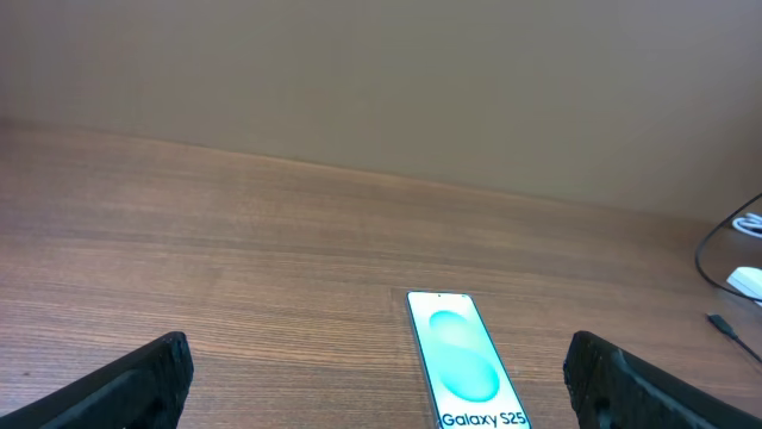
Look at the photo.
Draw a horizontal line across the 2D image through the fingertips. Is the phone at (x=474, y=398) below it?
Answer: Yes
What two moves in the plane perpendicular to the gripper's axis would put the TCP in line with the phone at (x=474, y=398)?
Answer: Right by 7.1cm, down by 18.5cm
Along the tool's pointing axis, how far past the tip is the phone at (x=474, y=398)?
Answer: Around 13.3cm
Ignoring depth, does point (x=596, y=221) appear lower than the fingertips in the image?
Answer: No
